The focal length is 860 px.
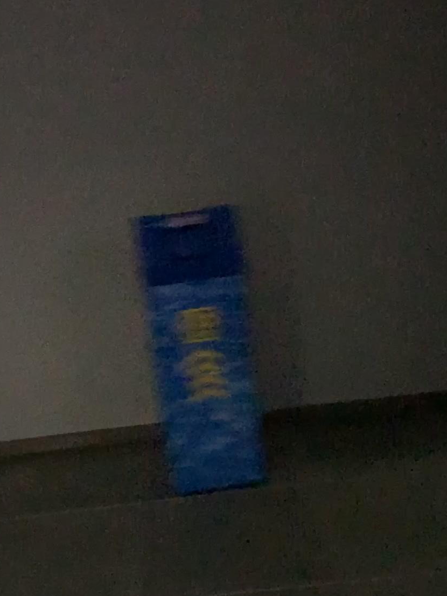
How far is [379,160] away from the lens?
378cm

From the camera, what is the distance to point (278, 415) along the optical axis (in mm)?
3986

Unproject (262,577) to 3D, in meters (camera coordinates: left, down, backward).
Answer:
(-0.12, 0.87, -2.65)

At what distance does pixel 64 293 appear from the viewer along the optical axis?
3.82 meters

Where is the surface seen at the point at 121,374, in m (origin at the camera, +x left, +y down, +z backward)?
(0.47, 0.35, -3.92)

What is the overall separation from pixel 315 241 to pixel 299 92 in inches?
24.8

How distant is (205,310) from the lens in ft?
10.4

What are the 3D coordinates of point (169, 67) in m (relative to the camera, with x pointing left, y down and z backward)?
(0.23, -0.95, -3.66)

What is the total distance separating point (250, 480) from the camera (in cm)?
333

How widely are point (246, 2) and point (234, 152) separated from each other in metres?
0.59

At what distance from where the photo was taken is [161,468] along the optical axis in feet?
11.2

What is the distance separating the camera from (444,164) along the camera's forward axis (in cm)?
380

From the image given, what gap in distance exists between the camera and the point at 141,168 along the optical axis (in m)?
3.74

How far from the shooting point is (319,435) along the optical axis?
3754 millimetres

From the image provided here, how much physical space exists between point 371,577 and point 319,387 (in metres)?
1.46
